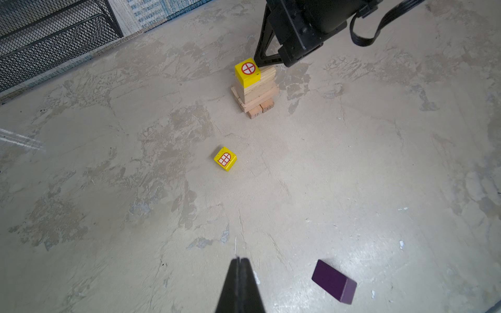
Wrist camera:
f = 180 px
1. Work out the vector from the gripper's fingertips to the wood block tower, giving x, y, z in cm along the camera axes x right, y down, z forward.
(2.7, -14.5, 20.0)
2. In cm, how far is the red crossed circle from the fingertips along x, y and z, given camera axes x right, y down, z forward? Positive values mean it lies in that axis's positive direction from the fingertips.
(1.1, -15.8, 16.3)
